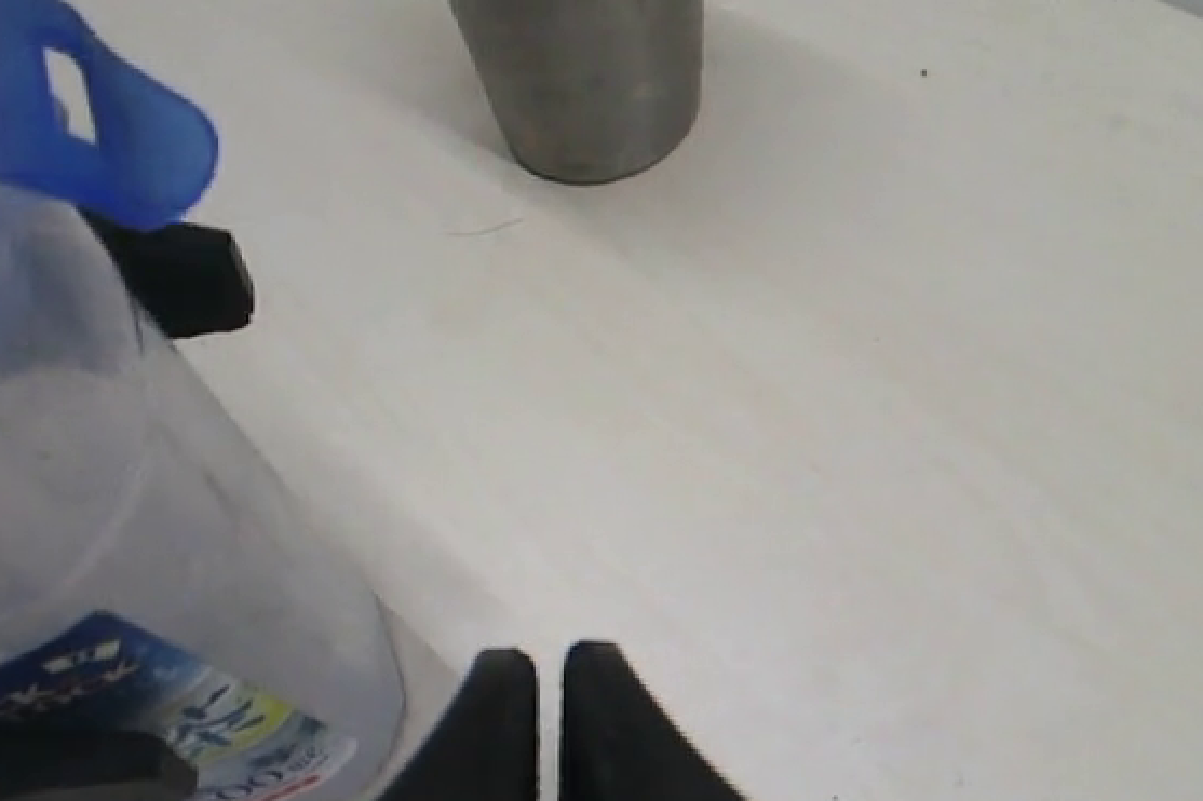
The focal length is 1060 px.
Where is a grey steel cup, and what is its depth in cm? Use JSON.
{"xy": [590, 80], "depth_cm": 27.4}
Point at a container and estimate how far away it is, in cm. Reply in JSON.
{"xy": [44, 501], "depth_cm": 12.0}
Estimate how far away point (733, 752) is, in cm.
22.6
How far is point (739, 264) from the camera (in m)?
0.29
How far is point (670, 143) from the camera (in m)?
0.31
